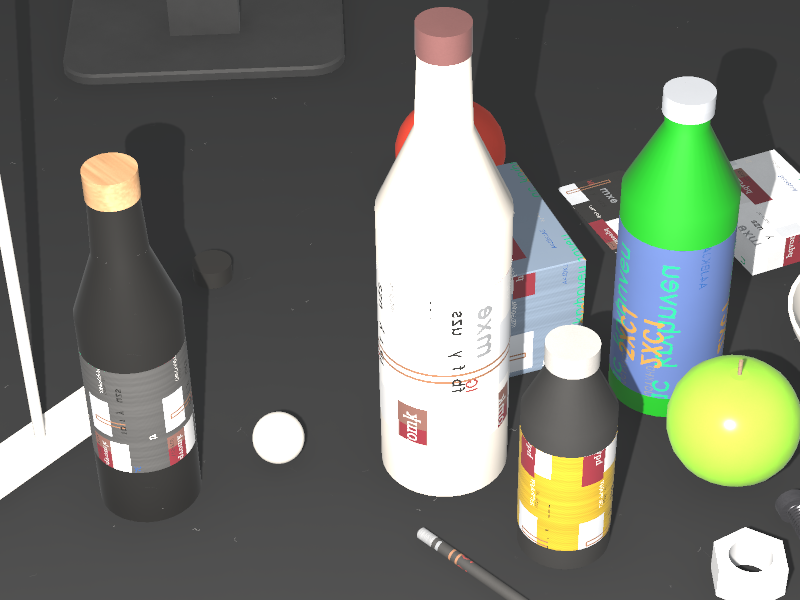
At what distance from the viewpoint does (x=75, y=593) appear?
1.098m

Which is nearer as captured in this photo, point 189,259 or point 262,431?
point 262,431

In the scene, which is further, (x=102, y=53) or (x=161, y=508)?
(x=102, y=53)

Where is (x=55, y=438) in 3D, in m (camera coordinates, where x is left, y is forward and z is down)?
(0.209, 1.181, 0.084)

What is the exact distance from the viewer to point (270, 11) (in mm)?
1574

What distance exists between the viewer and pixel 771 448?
111.5cm

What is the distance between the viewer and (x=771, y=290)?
1301mm

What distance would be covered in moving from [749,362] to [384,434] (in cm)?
21.8

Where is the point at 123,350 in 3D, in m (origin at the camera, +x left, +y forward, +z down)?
(0.150, 1.058, 0.027)

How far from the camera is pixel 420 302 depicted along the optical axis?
3.492 feet

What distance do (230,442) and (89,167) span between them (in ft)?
0.788

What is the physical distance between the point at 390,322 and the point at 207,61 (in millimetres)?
492

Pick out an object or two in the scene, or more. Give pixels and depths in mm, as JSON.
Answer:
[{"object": "bottle", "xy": [567, 453], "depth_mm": 1051}]

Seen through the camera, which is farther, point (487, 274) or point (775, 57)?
point (775, 57)

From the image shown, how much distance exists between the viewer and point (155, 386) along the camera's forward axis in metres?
1.080

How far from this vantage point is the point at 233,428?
1.203 meters

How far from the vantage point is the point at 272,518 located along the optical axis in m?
1.142

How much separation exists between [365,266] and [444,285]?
0.278 m
